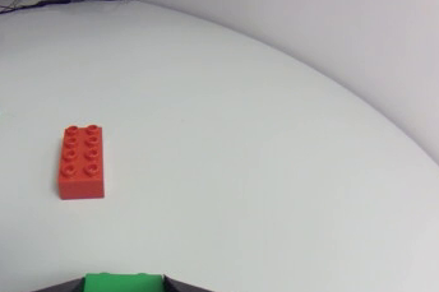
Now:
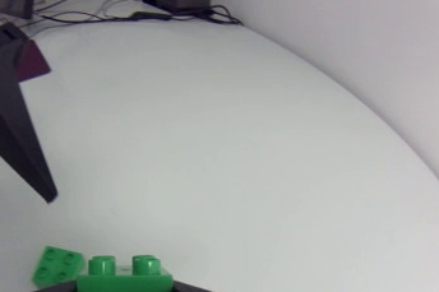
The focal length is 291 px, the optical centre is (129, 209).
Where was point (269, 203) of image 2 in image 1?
[134, 72]
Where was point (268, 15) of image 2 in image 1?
out of view
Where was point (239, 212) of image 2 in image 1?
[109, 77]
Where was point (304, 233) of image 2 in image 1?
[163, 83]
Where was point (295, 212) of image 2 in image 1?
[156, 74]
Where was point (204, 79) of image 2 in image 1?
[91, 28]
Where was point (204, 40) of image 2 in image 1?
[96, 10]
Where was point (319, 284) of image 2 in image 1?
[179, 103]
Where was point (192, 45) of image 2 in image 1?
[85, 14]
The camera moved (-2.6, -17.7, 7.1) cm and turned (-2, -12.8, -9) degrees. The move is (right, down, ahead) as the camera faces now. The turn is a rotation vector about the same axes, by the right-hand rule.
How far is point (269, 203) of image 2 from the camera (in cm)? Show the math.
Same point in image 1: (134, 72)
Lens distortion: too large to triangulate
Depth by eye ≈ 26.2 cm
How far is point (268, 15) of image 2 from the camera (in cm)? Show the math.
Same point in image 1: out of view, so can't triangulate
Depth by eye ≈ 54.4 cm
